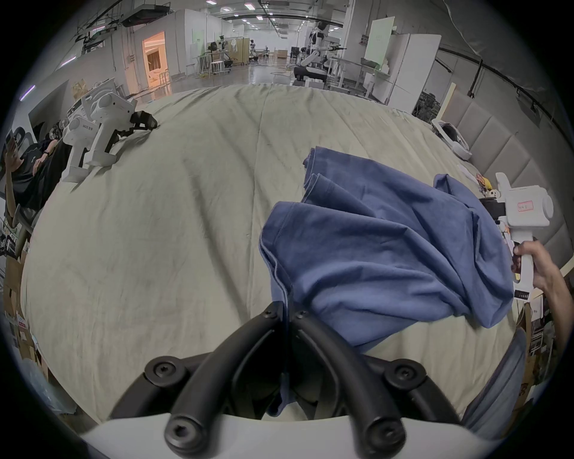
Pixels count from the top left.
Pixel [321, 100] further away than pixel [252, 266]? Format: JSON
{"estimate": true}

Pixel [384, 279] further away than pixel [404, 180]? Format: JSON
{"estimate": false}

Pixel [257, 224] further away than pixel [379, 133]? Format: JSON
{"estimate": false}

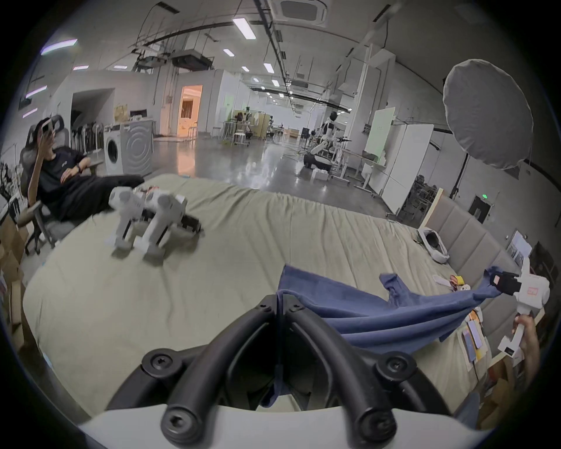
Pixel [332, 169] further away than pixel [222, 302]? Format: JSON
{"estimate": true}

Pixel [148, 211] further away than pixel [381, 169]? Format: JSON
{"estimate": false}

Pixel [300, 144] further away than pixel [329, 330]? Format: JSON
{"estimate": true}

